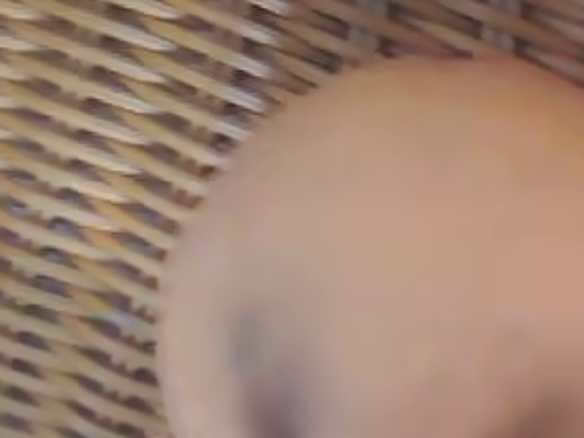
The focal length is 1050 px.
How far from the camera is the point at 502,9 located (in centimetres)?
15.8

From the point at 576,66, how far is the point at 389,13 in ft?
0.099

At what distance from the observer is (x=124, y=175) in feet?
0.596

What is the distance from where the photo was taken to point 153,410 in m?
0.186

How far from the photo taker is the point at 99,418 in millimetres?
190

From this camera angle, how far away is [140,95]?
179 millimetres

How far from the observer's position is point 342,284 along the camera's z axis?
0.362ft

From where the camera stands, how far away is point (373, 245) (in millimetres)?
112

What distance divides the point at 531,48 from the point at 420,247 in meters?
0.059

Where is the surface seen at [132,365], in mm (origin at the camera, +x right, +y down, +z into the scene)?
(-27, 25, 185)

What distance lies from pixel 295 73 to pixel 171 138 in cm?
2.4

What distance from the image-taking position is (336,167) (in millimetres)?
119

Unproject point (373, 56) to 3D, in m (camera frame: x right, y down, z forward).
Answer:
(0.013, -0.025, 0.164)

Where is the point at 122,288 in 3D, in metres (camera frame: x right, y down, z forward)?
(-0.029, 0.012, 0.184)

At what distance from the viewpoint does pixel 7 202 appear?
0.621ft

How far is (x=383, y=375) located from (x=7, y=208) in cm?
10.5
